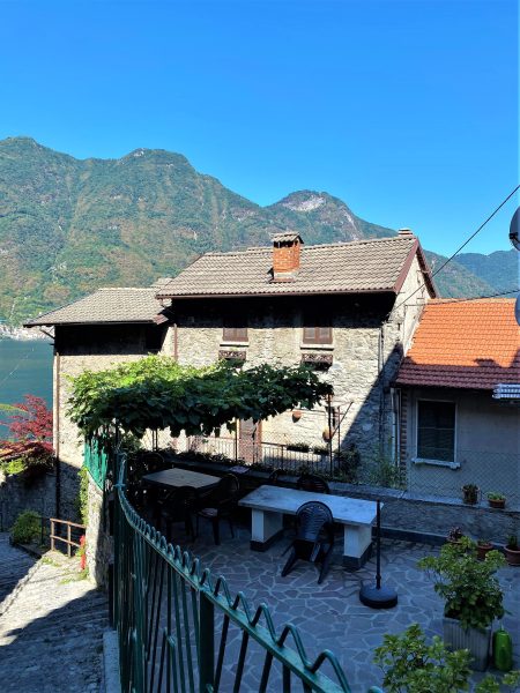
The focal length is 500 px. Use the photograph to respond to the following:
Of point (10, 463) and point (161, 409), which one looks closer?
point (161, 409)

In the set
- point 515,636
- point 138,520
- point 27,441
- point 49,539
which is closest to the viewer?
point 138,520

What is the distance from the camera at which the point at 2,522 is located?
19.7 metres

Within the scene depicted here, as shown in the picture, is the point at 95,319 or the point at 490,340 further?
the point at 95,319

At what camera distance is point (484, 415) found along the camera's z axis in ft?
41.5

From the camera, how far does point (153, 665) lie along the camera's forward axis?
2760 mm

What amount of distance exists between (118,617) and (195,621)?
10.9 feet

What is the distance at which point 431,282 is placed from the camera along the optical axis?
1802cm

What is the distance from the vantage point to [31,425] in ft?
63.1

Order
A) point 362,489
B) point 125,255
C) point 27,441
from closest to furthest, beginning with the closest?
point 362,489 < point 27,441 < point 125,255

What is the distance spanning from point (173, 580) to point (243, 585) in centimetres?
566

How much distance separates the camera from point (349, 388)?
1406cm

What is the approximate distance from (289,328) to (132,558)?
11.9 meters

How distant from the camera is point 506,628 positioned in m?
6.12

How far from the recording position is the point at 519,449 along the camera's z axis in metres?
12.3

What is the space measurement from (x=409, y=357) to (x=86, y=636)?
409 inches

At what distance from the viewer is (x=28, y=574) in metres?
12.1

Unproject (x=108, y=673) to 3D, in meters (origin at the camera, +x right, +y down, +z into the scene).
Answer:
(-1.27, 2.73, 4.20)

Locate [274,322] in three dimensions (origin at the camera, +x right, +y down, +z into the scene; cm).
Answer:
(44, -72, 1531)

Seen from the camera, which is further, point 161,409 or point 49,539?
point 49,539

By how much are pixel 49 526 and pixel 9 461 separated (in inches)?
146

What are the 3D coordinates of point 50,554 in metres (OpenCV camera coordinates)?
(-5.62, 5.59, 13.52)

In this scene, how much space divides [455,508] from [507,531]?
0.88 meters
